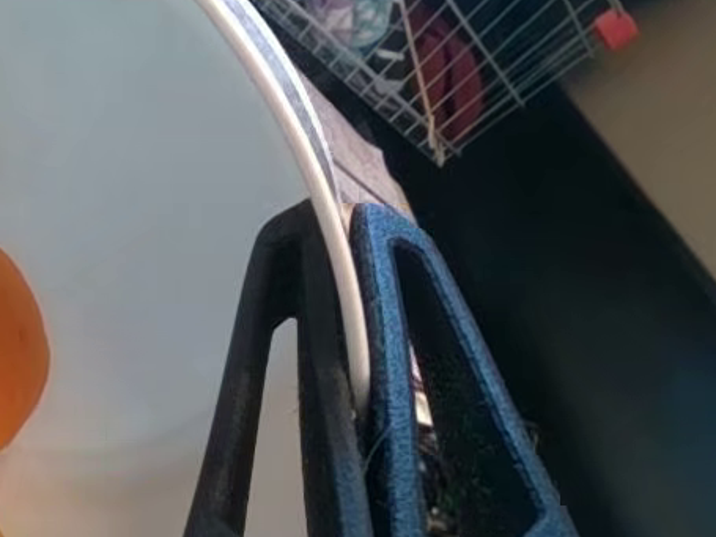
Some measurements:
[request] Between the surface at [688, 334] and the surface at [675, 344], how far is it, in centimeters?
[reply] 1.5 centimeters.
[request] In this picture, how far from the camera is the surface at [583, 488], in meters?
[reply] 0.923 meters.
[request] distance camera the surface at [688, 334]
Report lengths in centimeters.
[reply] 95.5 centimeters.
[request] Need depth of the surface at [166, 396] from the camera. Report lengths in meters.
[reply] 0.157 meters.
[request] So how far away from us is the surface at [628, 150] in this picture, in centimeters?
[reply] 103.4 centimeters.
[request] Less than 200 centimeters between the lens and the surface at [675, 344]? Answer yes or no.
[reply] Yes.
